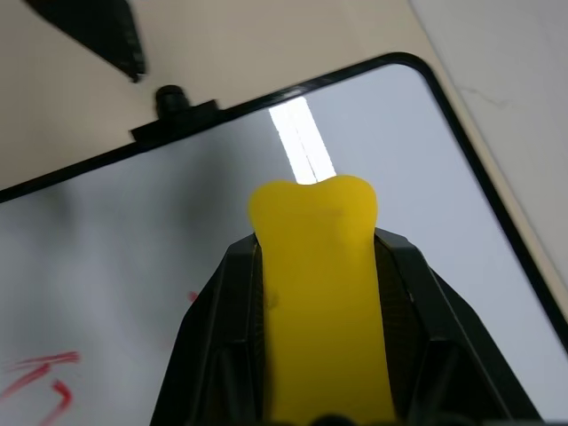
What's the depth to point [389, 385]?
3.0 inches
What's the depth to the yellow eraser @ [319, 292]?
3.3 inches
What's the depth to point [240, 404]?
2.5 inches
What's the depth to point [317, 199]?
3.8 inches
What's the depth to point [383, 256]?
3.3 inches
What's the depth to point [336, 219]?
3.6 inches
